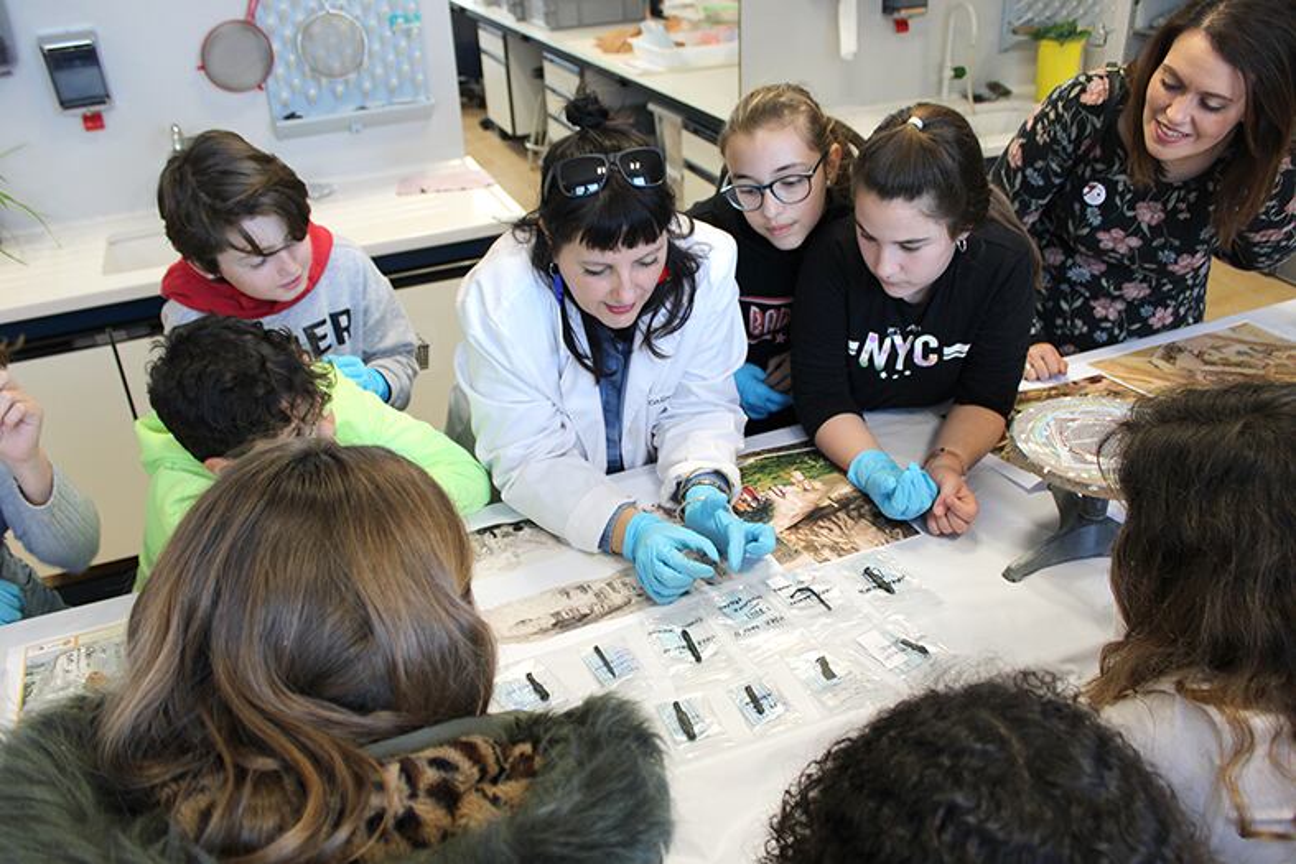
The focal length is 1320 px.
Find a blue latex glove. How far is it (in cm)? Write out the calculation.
Pixel: (666, 557)
Opposite edges: (626, 525), (710, 578)
Size in the image = sqrt((710 - 626)^2 + (578 - 525)^2) = 99 px
Physical size: about 12.3 cm
Depth = focal length * physical size / size in the image = 1320 * 12.3 / 99 = 164.0 cm
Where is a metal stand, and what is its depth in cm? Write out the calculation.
Pixel: (1069, 535)
Opposite edges: (1008, 580), (1105, 507)
Size in the image = sqrt((1105 - 1008)^2 + (580 - 507)^2) = 121 px
Physical size: about 15.6 cm
Depth = focal length * physical size / size in the image = 1320 * 15.6 / 121 = 170.2 cm
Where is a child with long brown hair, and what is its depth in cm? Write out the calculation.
Pixel: (914, 313)
Opposite edges: (901, 517), (931, 106)
Size in the image = sqrt((931 - 901)^2 + (517 - 106)^2) = 412 px
Physical size: about 59.4 cm
Depth = focal length * physical size / size in the image = 1320 * 59.4 / 412 = 190.3 cm
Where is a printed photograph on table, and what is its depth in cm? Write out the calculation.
Pixel: (811, 507)
Opposite edges: (738, 464), (906, 538)
Size in the image = sqrt((906 - 738)^2 + (538 - 464)^2) = 184 px
Physical size: about 25.4 cm
Depth = focal length * physical size / size in the image = 1320 * 25.4 / 184 = 182.2 cm
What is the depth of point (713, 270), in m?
1.870
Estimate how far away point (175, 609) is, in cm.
112.3
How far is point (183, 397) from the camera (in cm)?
164.1
